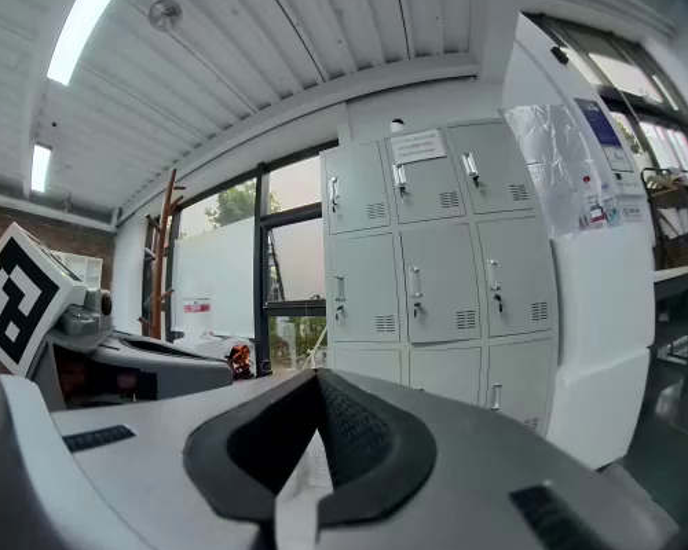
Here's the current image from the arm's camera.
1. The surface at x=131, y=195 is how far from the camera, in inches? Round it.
89 in
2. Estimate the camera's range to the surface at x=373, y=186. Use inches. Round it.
33 in
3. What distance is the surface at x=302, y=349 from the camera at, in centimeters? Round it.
174 cm
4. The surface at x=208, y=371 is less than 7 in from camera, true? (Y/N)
Y
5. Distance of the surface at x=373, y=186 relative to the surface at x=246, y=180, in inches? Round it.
73 in
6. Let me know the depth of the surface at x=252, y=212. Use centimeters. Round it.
198 cm
